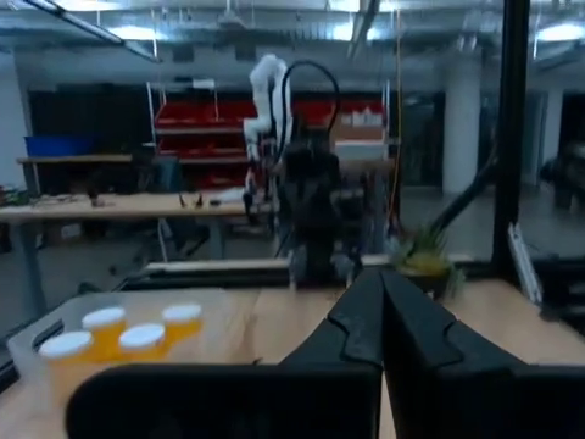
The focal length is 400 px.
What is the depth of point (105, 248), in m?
3.922
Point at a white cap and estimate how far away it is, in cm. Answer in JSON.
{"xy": [67, 345], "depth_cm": 39.8}
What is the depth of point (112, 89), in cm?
427.7
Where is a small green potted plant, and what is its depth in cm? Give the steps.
Pixel: (419, 260)
Edges: (405, 239), (460, 283)
Apparent span = sqrt((460 - 405)^2 + (283 - 239)^2) = 70 px
Real span ≈ 12.2 cm
Depth = focal length * real span / apparent span = 400 * 12.2 / 70 = 69.7 cm
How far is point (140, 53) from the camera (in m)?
4.332
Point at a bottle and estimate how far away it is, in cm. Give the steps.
Pixel: (143, 348)
Edges: (120, 342), (163, 342)
Apparent span = 163 - 120 = 43 px
Real span ≈ 4.2 cm
Depth = focal length * real span / apparent span = 400 * 4.2 / 43 = 39.1 cm
